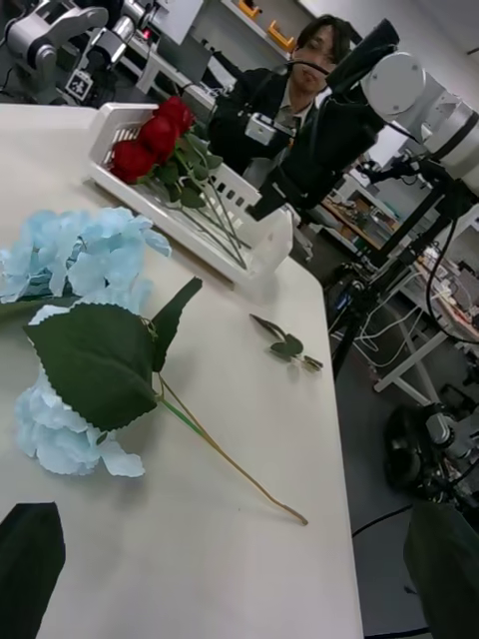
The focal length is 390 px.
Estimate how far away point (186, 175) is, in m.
0.737
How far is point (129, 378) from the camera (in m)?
0.269
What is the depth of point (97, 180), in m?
0.611
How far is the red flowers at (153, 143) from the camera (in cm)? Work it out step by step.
Physical size: about 6.8 cm
Opposite edges: (140, 129), (167, 159)
Apparent size = sqrt((167 - 140)^2 + (159 - 129)^2) = 40 px
Depth = focal length * physical size / apparent size = 390 * 6.8 / 40 = 66.3 cm
